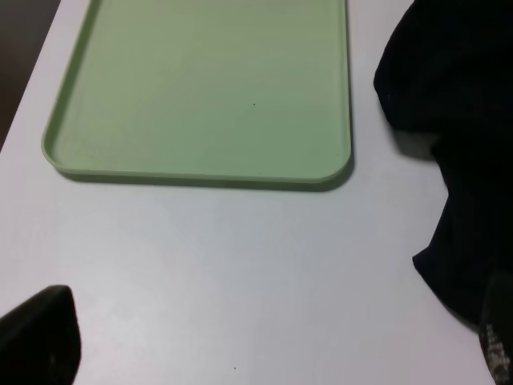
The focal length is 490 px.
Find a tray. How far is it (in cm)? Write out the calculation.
Position in the image: (218, 90)
Edges: (60, 91), (348, 91)
Span in the image = 348 − 60 = 288 px
Physical span ≈ 26.7 cm
Depth = focal length × physical span ÷ span in the image = 490 × 26.7 ÷ 288 = 45.4 cm
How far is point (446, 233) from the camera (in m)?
0.367
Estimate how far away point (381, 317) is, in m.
0.350
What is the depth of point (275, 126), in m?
0.440
